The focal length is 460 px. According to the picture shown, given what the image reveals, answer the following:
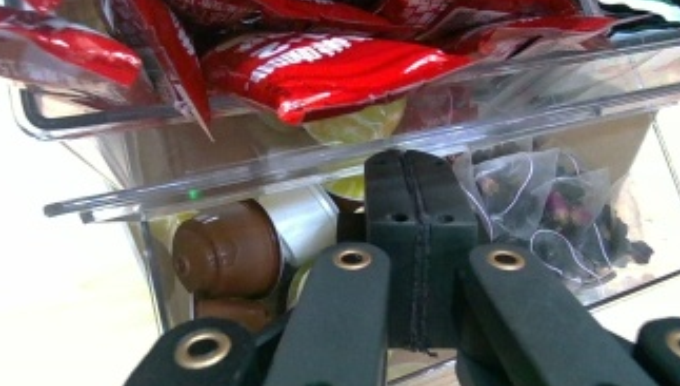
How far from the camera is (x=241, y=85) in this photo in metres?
0.073

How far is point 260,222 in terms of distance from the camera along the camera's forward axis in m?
0.207

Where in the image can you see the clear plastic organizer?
(367,148)

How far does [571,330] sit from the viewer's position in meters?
0.058

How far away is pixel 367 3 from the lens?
0.330ft

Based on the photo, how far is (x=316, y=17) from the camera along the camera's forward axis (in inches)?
3.28

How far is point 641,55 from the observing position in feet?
0.419

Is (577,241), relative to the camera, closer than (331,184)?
No

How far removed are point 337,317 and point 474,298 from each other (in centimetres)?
2.3

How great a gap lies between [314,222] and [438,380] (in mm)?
123

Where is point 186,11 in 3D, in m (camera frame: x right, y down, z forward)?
(-0.027, -0.032, 0.084)

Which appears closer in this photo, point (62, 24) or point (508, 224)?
point (62, 24)

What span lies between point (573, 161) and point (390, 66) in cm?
23.0

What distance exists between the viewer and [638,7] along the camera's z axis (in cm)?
14.2

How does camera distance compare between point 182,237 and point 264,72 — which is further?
point 182,237

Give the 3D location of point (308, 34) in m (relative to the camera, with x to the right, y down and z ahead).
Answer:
(-0.005, -0.027, 0.078)

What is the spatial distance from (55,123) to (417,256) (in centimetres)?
6.7

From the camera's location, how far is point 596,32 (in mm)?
78
